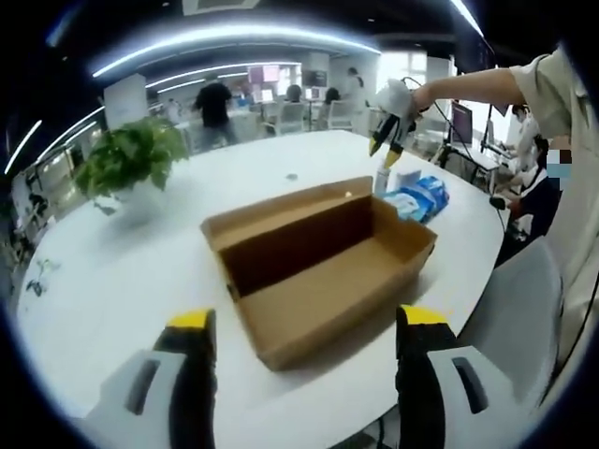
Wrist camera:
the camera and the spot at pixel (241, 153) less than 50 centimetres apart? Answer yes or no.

No.

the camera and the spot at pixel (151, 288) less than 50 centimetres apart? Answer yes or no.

Yes.

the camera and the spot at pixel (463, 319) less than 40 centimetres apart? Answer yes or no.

Yes.

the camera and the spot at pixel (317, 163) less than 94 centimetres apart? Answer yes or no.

Yes.

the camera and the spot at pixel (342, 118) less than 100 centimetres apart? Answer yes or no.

No.

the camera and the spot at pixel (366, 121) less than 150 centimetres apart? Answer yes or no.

No.

